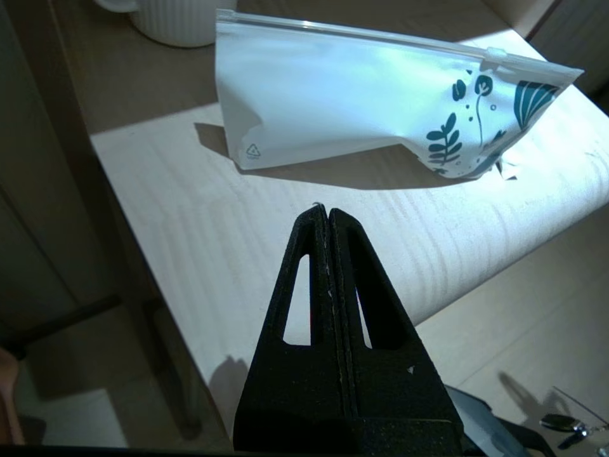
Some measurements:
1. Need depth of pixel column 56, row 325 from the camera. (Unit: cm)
~99.0 cm
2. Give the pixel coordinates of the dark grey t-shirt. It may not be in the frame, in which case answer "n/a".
n/a
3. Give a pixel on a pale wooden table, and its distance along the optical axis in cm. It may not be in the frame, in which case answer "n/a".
column 238, row 240, 25.9 cm
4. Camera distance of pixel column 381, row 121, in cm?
~25.8 cm
